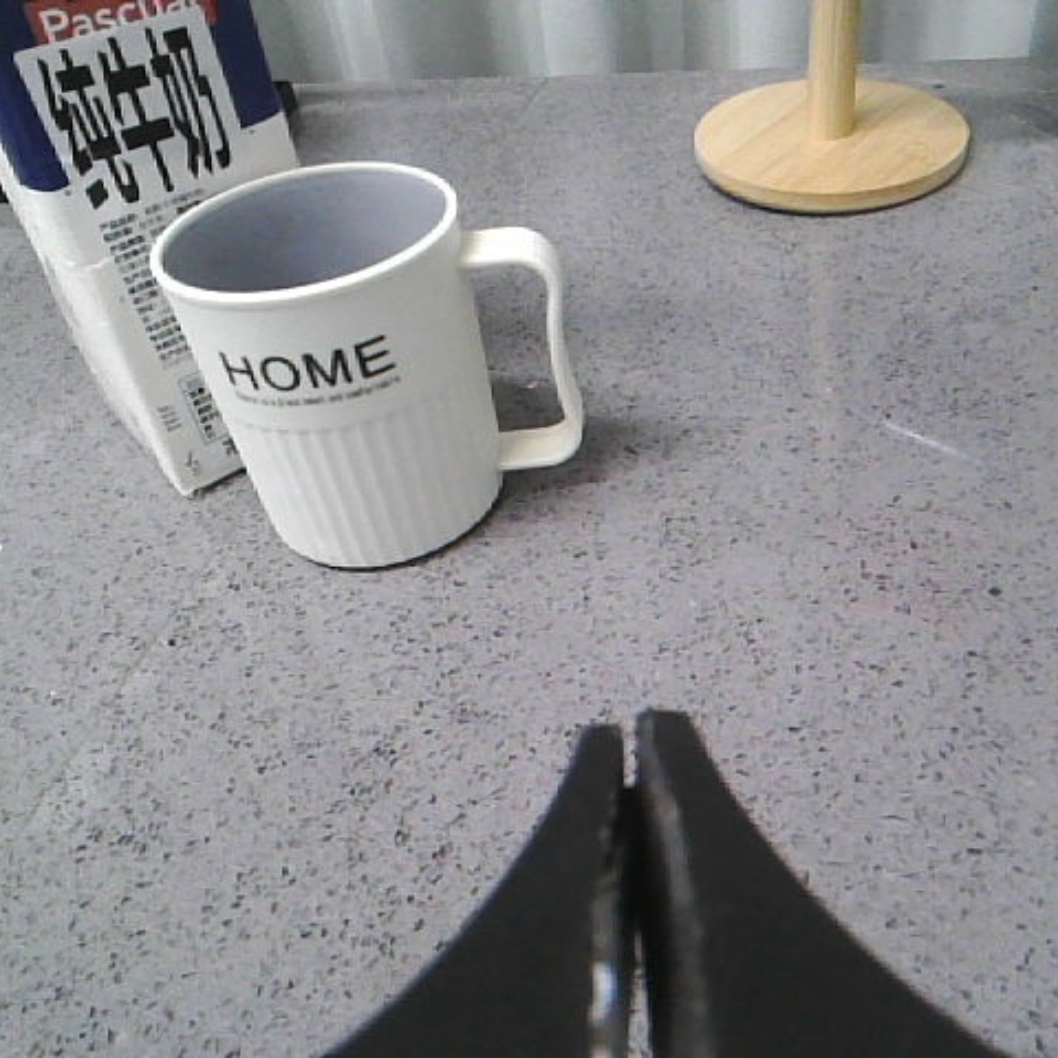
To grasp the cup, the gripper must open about 10.2 cm.
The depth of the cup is 26.9 cm.
